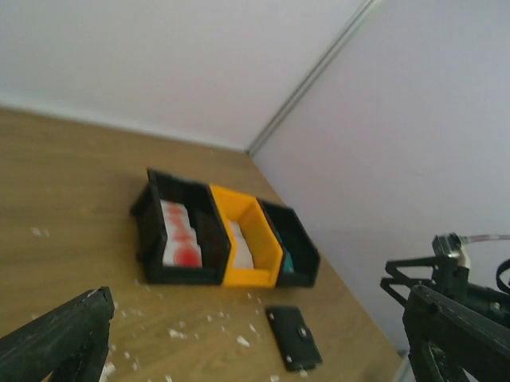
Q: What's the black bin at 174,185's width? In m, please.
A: Edge to edge, the black bin at 174,185 spans 0.136 m.
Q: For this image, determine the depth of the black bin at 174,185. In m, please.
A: In this image, the depth of the black bin at 174,185 is roughly 0.534 m.
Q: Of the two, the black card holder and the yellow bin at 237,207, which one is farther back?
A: Of the black card holder and the yellow bin at 237,207, the camera is farther from the yellow bin.
